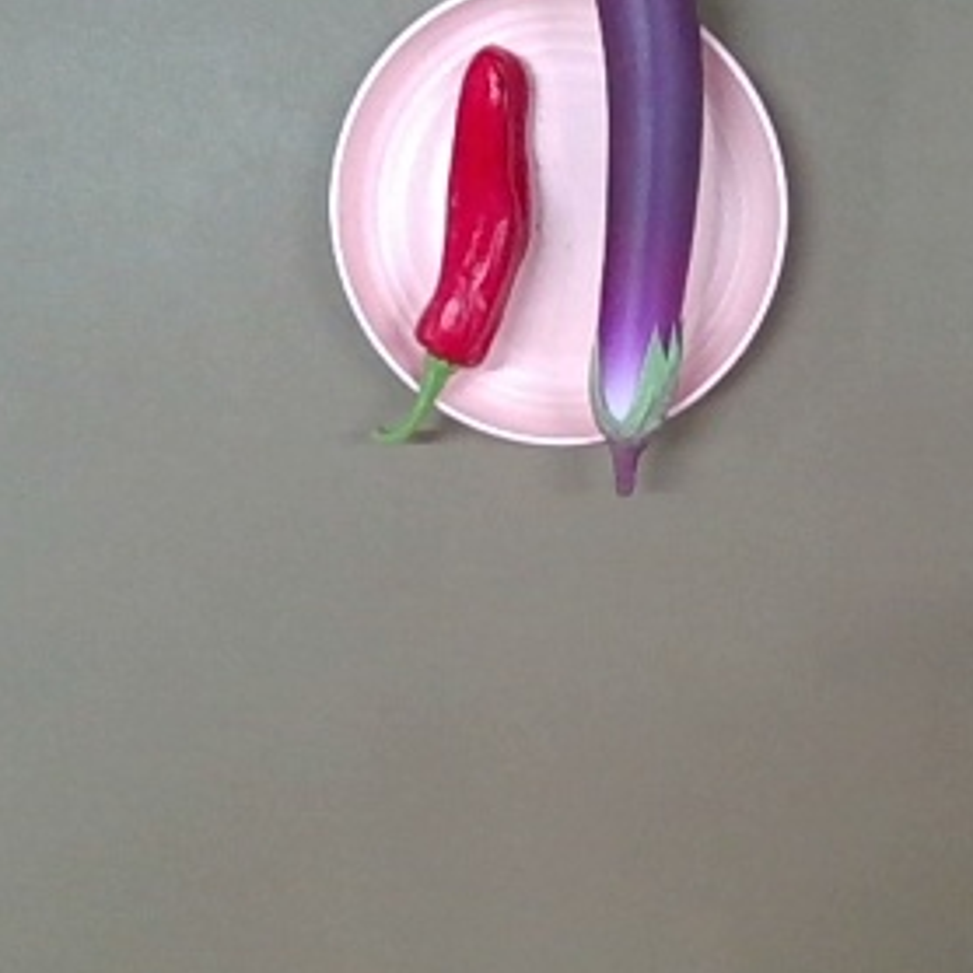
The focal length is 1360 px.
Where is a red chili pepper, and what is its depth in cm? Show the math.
Pixel: (491, 169)
Opposite edges: (439, 392), (520, 62)
Size in the image = sqrt((520 - 439)^2 + (392 - 62)^2) = 340 px
True size ≈ 14.4 cm
Distance from the camera = focal length * true size / size in the image = 1360 * 14.4 / 340 = 57.6 cm
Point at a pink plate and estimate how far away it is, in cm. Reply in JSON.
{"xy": [390, 173], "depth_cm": 60.0}
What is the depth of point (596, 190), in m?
0.604
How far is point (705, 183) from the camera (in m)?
0.599
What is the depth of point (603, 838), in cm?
68.1
